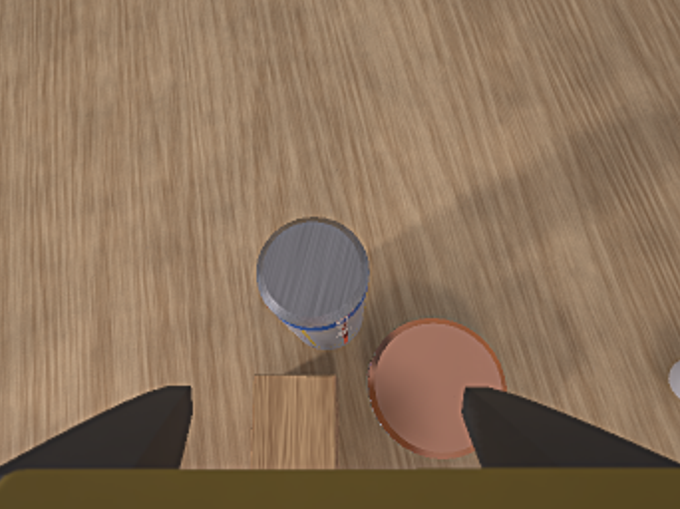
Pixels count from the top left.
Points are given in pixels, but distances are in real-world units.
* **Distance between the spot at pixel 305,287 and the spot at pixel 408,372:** 0.119 metres
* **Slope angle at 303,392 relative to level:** 0 degrees
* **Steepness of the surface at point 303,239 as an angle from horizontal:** 0 degrees
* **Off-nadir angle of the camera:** 17 degrees
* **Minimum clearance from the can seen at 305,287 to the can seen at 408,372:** 0.017 metres
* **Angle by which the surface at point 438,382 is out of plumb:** 90 degrees
